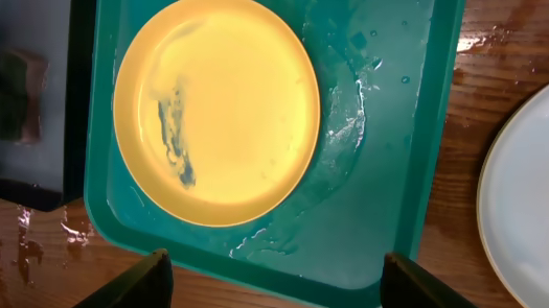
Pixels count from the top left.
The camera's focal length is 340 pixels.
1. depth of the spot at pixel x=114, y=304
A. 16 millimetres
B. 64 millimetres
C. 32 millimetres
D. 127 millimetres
B
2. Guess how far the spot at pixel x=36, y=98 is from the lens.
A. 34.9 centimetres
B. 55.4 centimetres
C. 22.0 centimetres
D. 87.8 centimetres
A
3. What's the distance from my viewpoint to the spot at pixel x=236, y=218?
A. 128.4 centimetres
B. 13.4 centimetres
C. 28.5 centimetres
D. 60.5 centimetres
C
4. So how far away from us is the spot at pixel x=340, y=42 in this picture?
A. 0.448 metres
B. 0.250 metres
B
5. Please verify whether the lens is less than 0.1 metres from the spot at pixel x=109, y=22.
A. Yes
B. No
B
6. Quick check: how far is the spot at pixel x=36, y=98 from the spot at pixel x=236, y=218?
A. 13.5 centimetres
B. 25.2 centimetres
B
